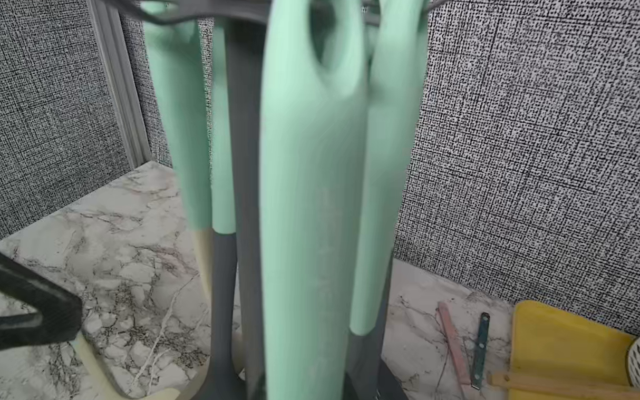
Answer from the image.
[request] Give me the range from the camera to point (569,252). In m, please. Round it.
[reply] about 0.50 m
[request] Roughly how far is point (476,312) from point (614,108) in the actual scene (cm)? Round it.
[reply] about 29 cm
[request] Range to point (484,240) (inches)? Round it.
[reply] about 22 in
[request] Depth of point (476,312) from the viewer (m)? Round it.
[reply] about 0.53 m
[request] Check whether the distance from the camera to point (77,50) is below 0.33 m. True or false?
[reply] false
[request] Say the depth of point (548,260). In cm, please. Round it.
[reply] about 52 cm
